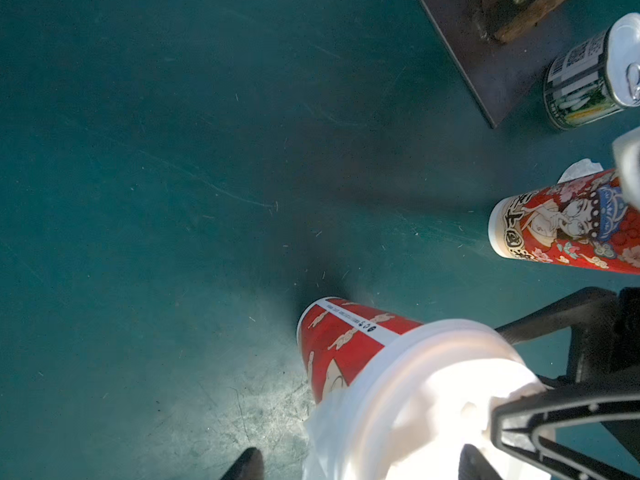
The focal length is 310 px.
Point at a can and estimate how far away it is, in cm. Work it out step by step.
Location: (603, 71)
Opposite edges: (582, 43), (623, 109)
Apparent size = sqrt((623 - 582)**2 + (109 - 43)**2) = 78 px
True size ~ 7.0 cm
Depth = focal length * true size / apparent size = 310 * 7.0 / 78 = 27.8 cm
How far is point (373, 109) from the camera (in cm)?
26.4
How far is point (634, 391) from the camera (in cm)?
10.4
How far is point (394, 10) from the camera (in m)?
0.261
